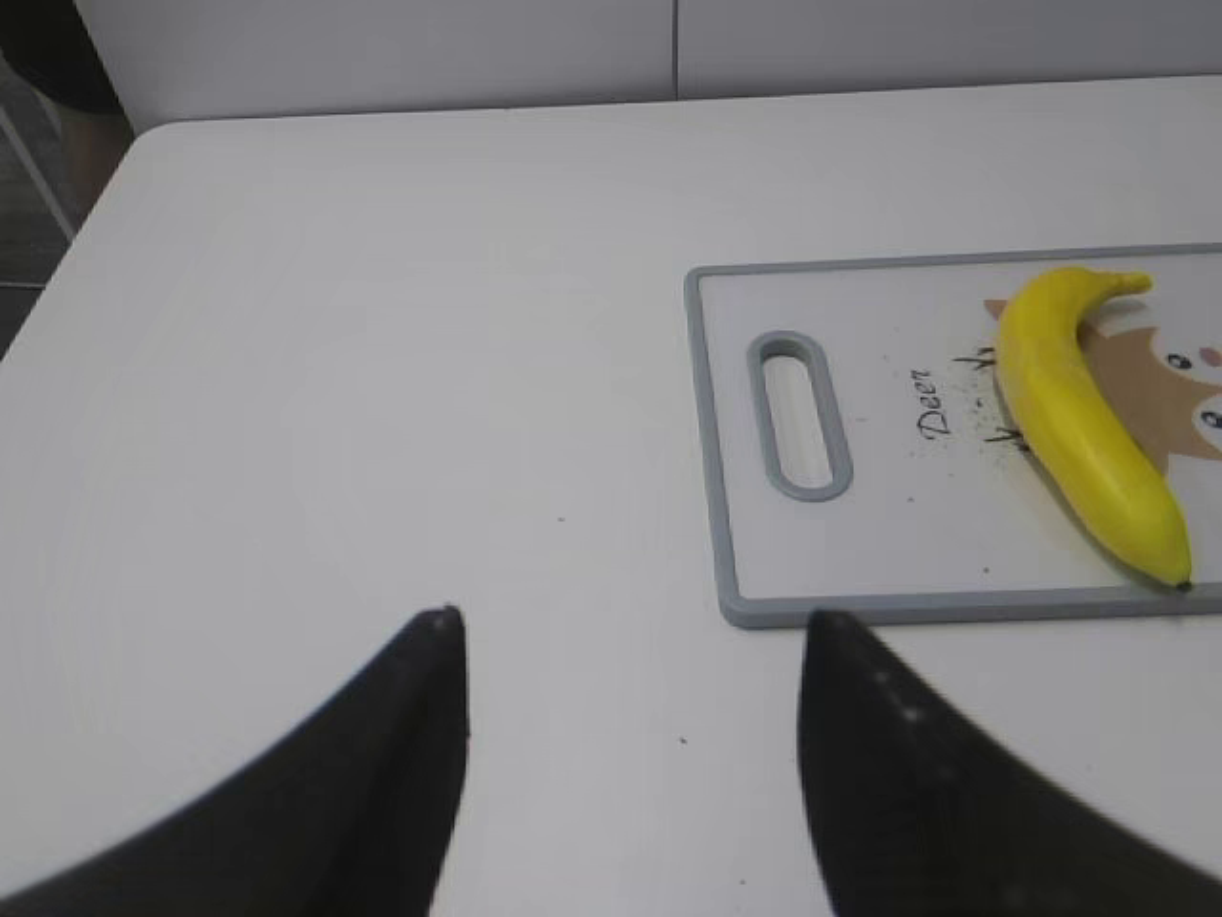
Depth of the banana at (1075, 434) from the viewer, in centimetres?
40.9 centimetres
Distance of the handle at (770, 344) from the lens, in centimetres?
49.4 centimetres
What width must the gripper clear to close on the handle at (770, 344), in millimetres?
40 millimetres
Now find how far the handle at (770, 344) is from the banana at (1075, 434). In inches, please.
6.0 inches
